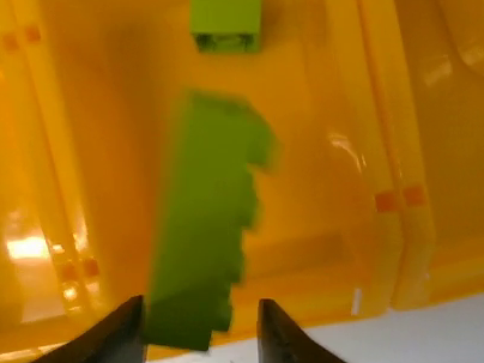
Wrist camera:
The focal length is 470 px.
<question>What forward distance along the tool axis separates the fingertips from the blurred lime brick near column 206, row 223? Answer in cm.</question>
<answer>1.2 cm</answer>
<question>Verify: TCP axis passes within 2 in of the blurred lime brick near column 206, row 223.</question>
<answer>yes</answer>
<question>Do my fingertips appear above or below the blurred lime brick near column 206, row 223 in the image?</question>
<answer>below</answer>
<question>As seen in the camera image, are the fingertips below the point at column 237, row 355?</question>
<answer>no</answer>
